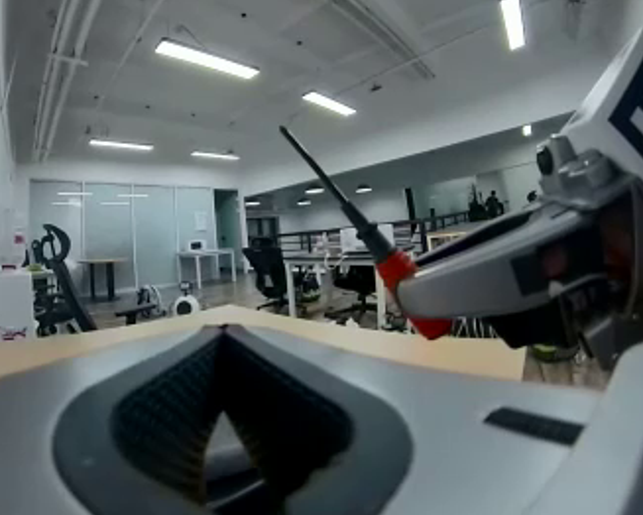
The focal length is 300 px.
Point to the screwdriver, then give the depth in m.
(x=396, y=266), 0.18 metres
